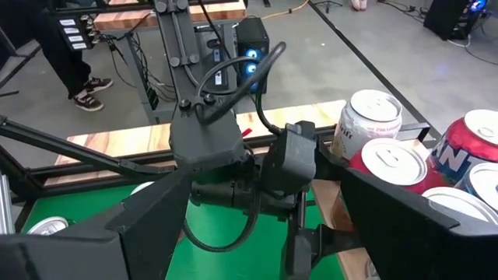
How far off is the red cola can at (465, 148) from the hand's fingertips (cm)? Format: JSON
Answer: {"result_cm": 24.7}
